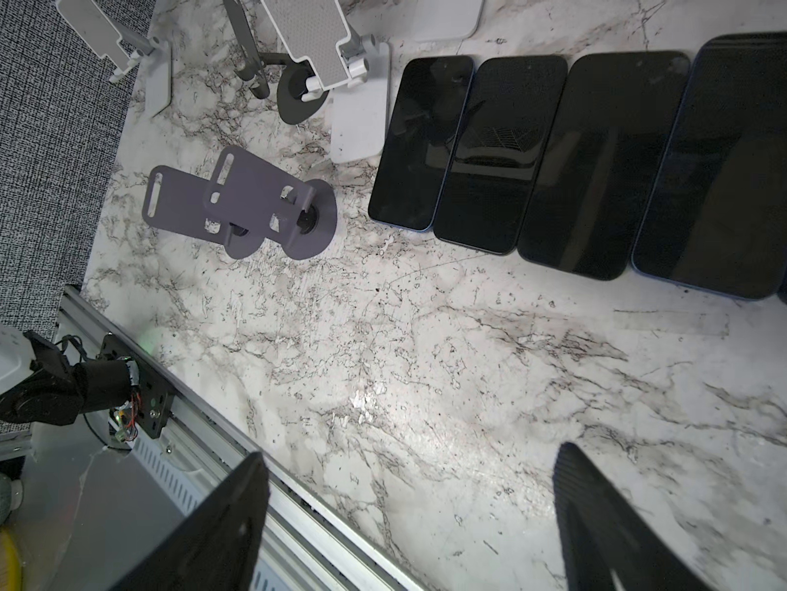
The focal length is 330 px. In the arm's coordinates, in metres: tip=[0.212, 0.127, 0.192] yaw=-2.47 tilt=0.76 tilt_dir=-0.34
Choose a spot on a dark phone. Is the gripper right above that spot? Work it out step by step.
Dark phone: at (622, 93)
Spot straight below the gripper: (494, 388)
Gap right in the picture ≈ 0.100 m
Gap up in the picture ≈ 0.191 m
Picture right, in the arm's axes = (cos(yaw), sin(yaw)) = (cos(-2.47), sin(-2.47)) = (-0.783, -0.622)
Picture up, in the arm's axes = (-sin(yaw), cos(yaw)) = (0.622, -0.783)
Move = gap right × picture right + gap up × picture up = 0.100 × (-0.783, -0.622) + 0.191 × (0.622, -0.783) = (0.041, -0.212) m
Goal = tip + move = (0.212, 0.127) + (0.041, -0.212) = (0.253, -0.085) m
Distance to move = √(0.041² + (-0.212)²) = 0.216 m
Lined up (within 0.02 m)? 0.216 ≥ 0.02, so no
